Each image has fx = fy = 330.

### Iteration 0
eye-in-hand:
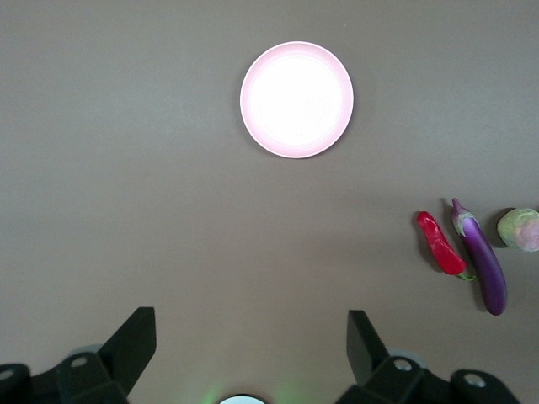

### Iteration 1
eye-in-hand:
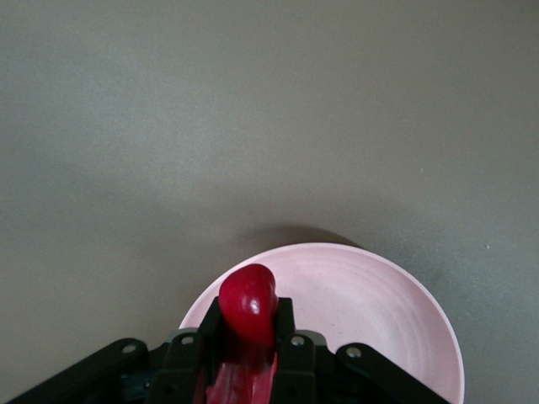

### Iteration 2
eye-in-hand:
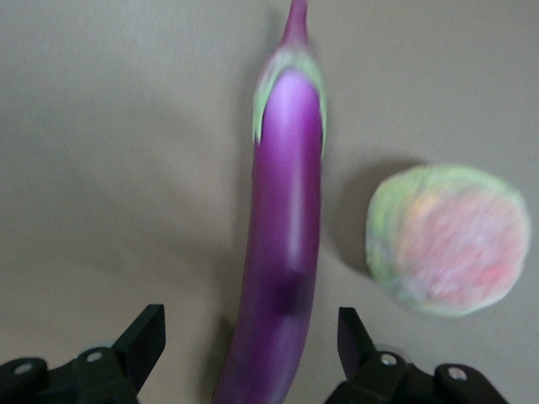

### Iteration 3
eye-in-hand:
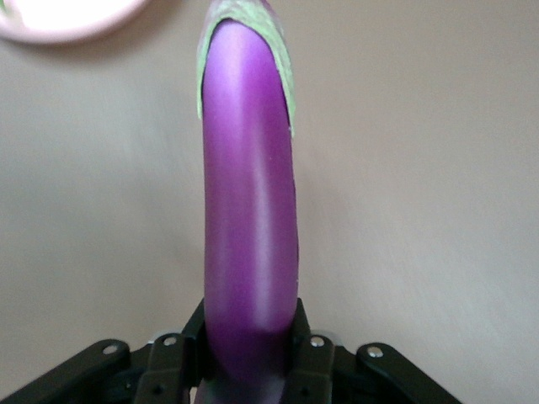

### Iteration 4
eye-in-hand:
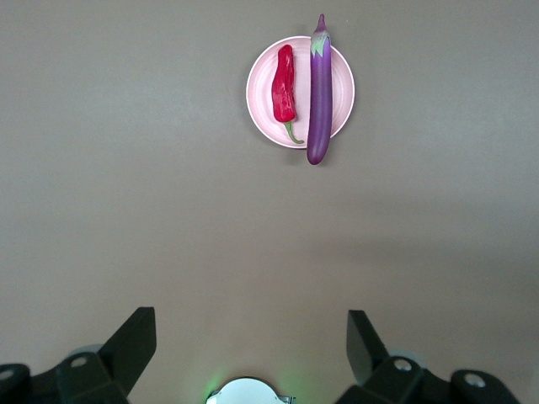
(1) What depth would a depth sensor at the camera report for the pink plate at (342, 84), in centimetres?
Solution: ~60.3 centimetres
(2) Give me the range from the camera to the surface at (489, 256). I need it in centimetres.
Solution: ~66.3 centimetres
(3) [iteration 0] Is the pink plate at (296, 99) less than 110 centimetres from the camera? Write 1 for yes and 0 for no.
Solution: 1
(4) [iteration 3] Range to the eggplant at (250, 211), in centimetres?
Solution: ~11.8 centimetres
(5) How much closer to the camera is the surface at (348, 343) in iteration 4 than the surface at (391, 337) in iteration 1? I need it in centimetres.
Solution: 8.6 centimetres
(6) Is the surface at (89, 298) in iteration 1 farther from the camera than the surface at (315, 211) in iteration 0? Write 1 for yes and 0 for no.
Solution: 0
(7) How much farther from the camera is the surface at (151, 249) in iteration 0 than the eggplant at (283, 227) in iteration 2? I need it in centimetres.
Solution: 50.5 centimetres
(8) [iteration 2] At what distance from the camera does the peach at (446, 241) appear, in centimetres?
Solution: ~13.7 centimetres
